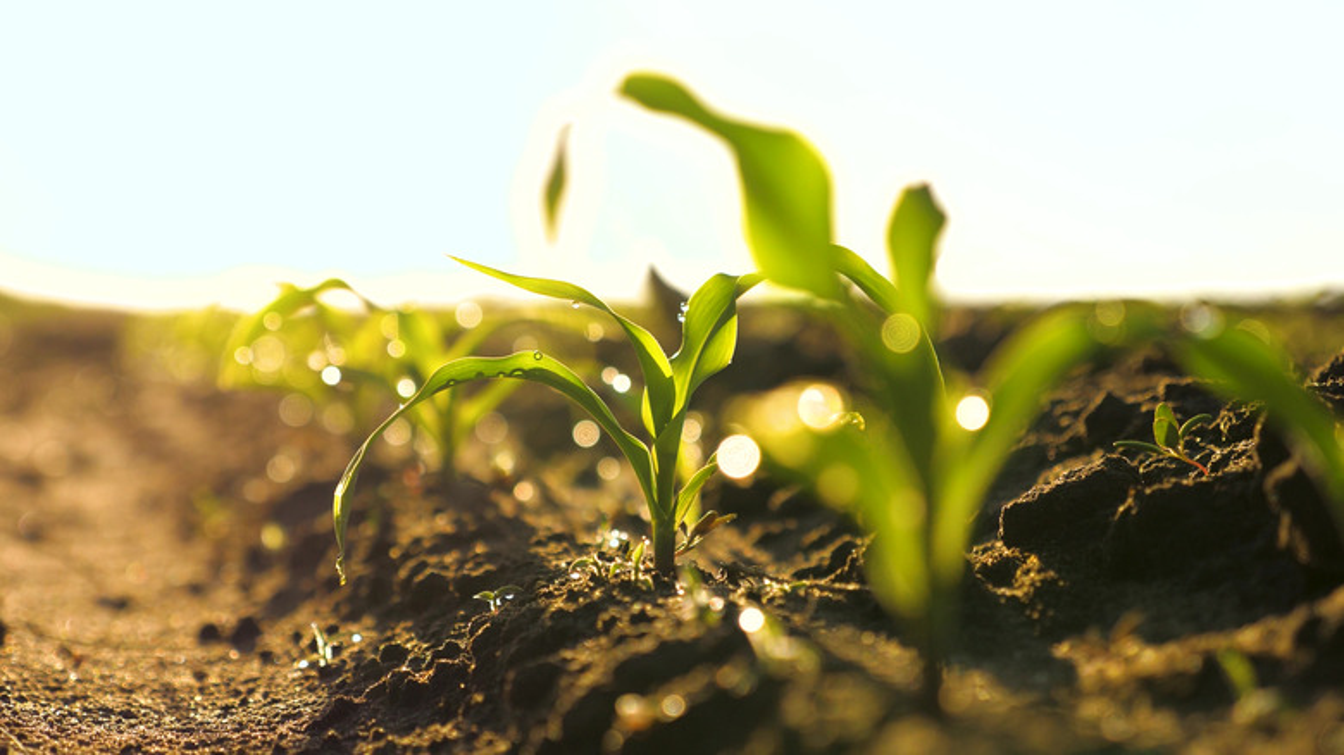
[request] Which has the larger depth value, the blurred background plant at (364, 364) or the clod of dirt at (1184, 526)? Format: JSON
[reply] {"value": "blurred background plant"}
